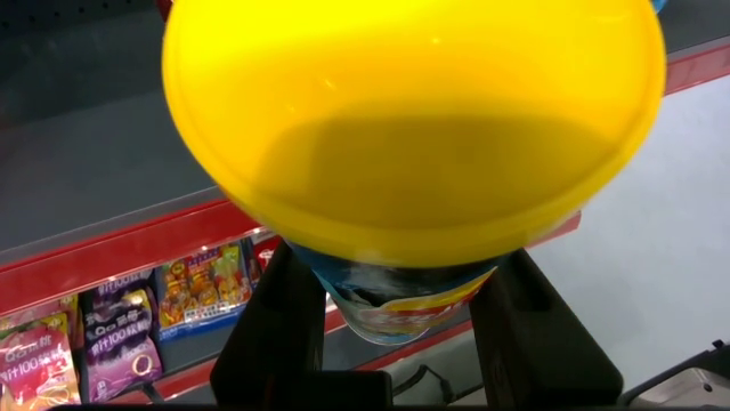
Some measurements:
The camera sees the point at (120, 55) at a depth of 38.6 centimetres.
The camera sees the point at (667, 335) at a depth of 121.6 centimetres.
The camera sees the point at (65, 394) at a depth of 58.8 centimetres.
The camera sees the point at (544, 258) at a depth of 129.1 centimetres.
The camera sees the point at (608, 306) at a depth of 123.6 centimetres.
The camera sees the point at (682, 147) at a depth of 161.5 centimetres.
